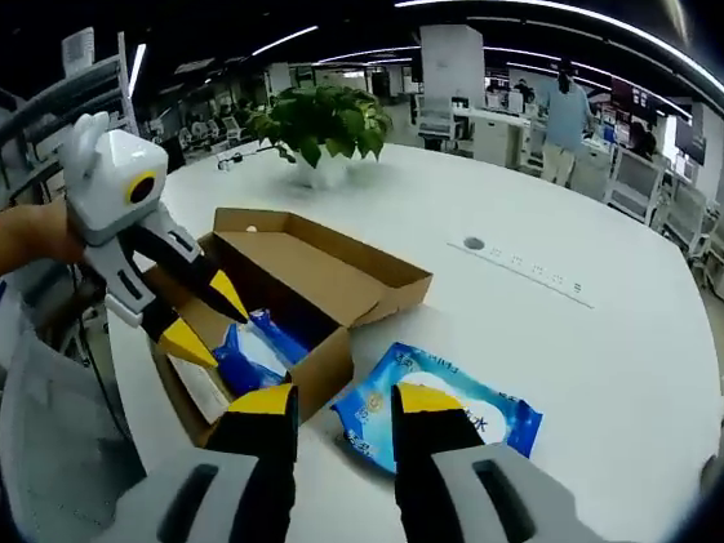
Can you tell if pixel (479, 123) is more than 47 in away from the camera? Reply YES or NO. YES
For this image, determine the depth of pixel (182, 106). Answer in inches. ~168.9 in
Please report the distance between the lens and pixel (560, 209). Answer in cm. ~58.1 cm
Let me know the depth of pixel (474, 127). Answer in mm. ~2617 mm
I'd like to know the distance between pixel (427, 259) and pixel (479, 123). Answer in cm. ~287.5 cm
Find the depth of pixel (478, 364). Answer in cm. ~28.0 cm
